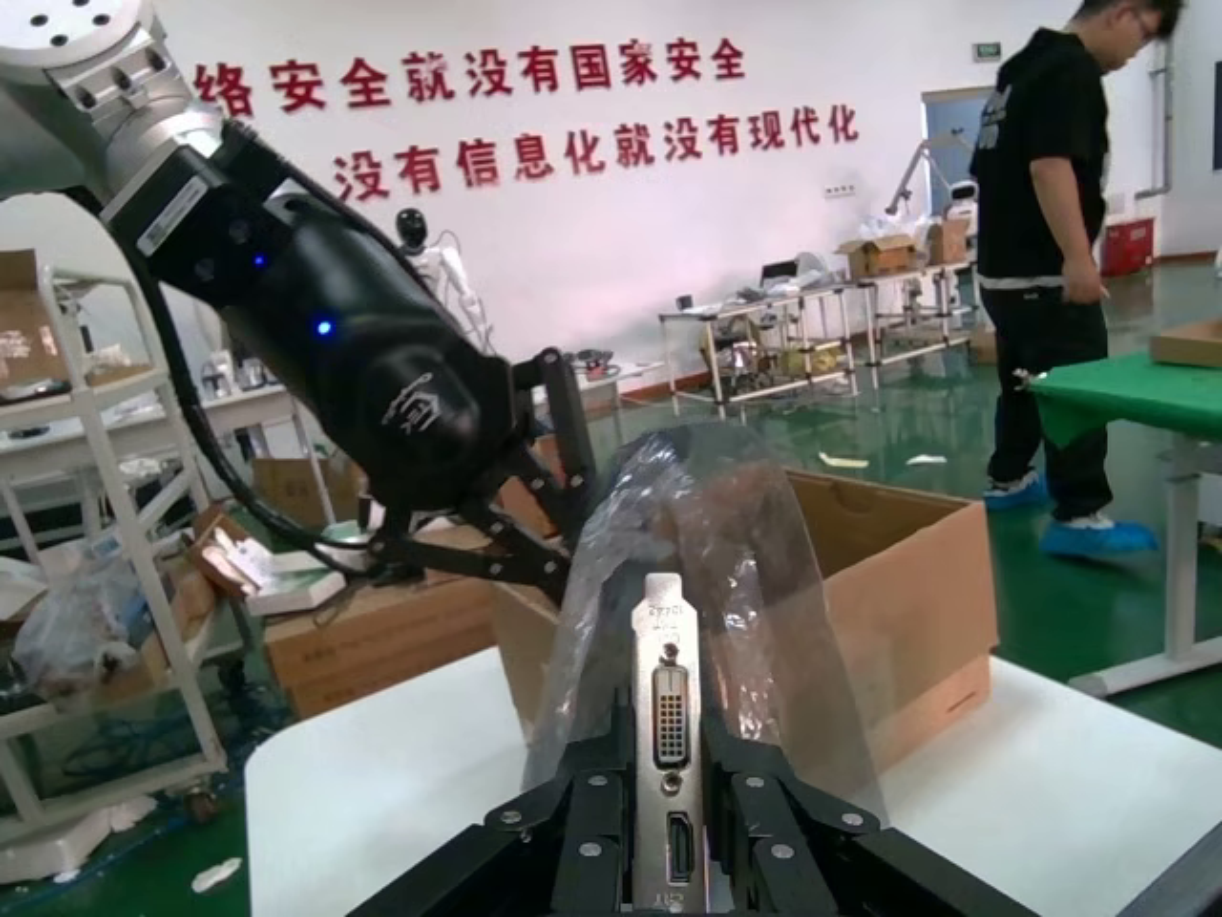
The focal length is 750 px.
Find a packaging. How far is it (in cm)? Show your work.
Position in the image: (31, 354)
Opposite edges: (18, 250), (34, 381)
Size in pixels = √((34 − 18)² + (381 − 250)²) = 132 px
Real size ≈ 27.8 cm
Distance from the camera = focal length × real size / size in pixels = 750 × 27.8 / 132 = 158.0 cm
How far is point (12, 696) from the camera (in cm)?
155.8
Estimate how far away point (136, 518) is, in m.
1.62
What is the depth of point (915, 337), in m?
5.70
